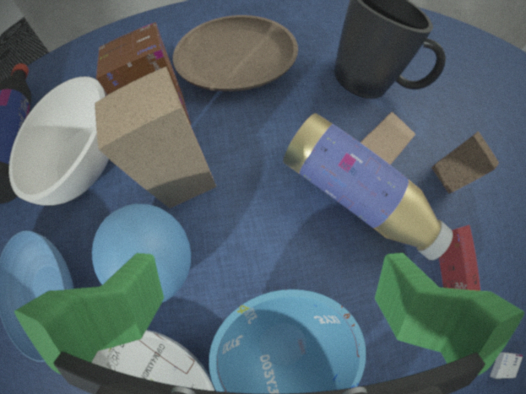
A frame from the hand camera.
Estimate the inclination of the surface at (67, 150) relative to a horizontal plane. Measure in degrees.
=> 1°
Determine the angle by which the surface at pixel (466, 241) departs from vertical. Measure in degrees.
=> 90°
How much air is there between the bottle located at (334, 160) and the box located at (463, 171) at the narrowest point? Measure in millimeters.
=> 51 mm
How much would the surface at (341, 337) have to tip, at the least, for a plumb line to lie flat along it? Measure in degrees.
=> 24°
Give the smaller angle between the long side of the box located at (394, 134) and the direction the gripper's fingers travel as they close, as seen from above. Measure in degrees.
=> 43°
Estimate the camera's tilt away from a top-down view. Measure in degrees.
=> 18°
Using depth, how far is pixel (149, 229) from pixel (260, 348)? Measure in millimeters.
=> 114 mm
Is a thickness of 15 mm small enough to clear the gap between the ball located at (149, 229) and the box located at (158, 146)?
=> No
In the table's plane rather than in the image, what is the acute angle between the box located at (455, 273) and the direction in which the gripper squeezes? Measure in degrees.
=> 82°
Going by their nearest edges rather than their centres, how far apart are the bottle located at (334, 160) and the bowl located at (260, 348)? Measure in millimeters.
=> 64 mm
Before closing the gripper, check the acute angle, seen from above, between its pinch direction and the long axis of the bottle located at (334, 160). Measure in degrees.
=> 37°
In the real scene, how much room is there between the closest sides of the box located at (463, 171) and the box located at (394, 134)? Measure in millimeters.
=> 34 mm
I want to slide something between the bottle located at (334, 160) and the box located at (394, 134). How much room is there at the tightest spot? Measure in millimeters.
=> 12 mm
